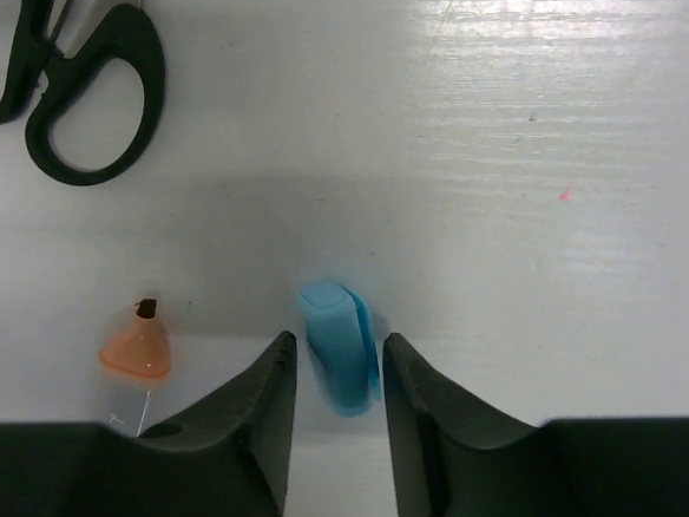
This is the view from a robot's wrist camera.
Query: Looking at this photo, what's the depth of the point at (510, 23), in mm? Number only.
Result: 114
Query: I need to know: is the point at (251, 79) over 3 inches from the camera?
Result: yep
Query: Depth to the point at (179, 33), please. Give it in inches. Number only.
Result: 4.6
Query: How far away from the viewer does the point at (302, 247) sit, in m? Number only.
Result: 0.140
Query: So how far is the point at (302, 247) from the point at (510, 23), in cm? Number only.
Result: 8.1
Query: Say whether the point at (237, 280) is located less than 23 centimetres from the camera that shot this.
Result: yep
